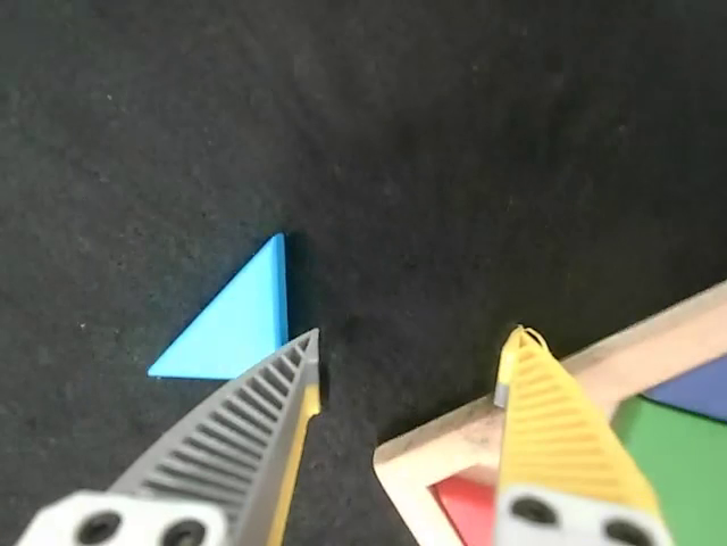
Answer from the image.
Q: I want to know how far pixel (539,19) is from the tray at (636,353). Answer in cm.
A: approximately 7.1 centimetres
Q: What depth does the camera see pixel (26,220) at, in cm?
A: approximately 12.4 centimetres
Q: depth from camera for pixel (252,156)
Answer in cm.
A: approximately 11.4 centimetres
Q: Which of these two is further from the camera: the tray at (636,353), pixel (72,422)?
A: pixel (72,422)
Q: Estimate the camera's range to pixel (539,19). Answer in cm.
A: approximately 10.2 centimetres
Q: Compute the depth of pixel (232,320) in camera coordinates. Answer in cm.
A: approximately 11.6 centimetres
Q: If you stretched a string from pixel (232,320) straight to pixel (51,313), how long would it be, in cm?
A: approximately 4.9 centimetres
